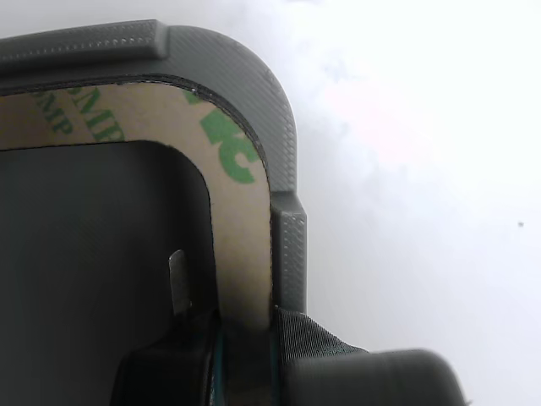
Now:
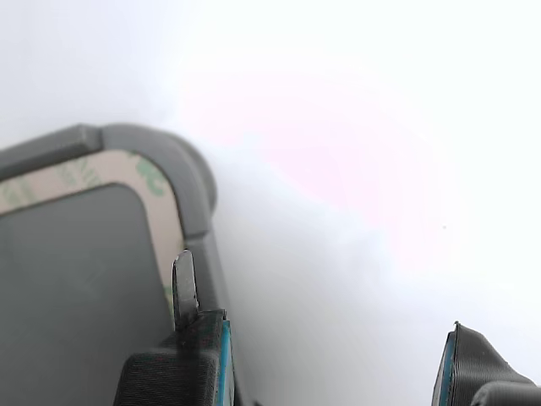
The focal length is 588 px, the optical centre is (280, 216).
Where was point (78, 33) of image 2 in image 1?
out of view
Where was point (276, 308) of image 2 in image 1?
[320, 279]
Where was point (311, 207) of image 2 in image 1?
[388, 170]
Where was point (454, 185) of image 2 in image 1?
out of view
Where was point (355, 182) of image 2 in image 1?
[443, 152]
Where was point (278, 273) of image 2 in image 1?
[332, 239]
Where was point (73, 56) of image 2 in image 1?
out of view
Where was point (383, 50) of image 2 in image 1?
[505, 13]
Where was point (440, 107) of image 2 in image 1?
out of view
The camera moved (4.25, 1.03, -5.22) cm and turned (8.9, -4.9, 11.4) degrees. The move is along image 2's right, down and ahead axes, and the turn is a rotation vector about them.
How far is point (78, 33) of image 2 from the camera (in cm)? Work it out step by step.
In image 1: out of view, so can't triangulate
Depth by eye ~ 24.5 cm
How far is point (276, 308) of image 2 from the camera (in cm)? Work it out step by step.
In image 1: (320, 279)
Lens distortion: small
Corrected for the turn = (320, 279) rotated by (-8.9, 4.9, -11.4) degrees = (394, 360)
Parallax in x = 394 - 276 = 118 px
Pixels from centre = 394 - 280 = 114 px
Depth = (focal length * move right - pixels from centre * move ahead) / parallax = (588 * 4.25 - 114 * (-5.22)) / 118 = (2499 - (-595.08)) / 118 = 3094.08 / 118 = 26.2 cm
